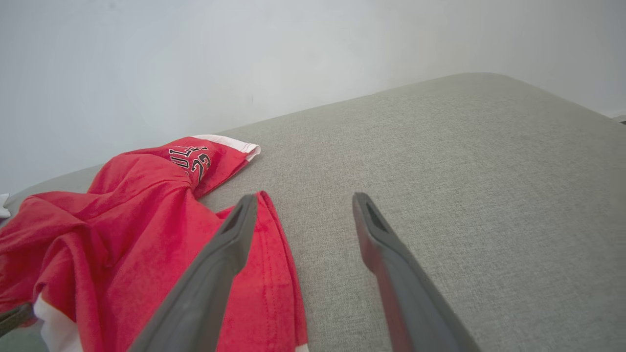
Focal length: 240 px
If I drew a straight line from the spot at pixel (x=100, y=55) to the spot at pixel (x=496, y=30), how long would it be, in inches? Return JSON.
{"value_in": 33.2}

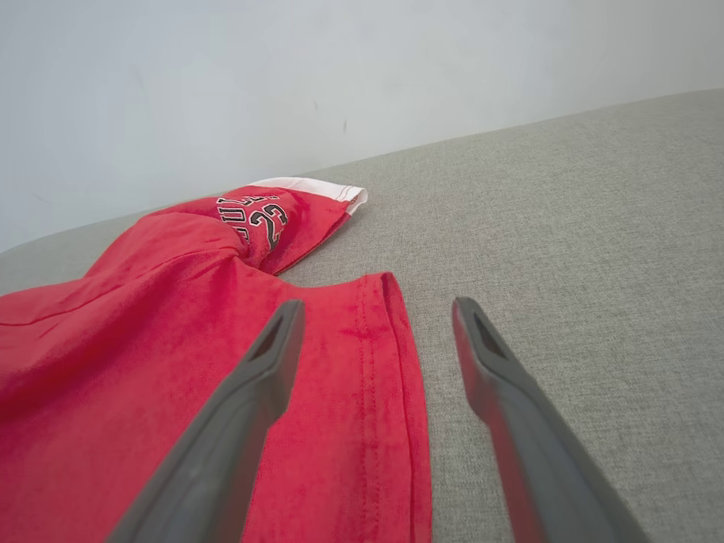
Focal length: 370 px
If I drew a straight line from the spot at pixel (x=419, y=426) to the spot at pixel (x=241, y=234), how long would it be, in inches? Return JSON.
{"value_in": 6.5}

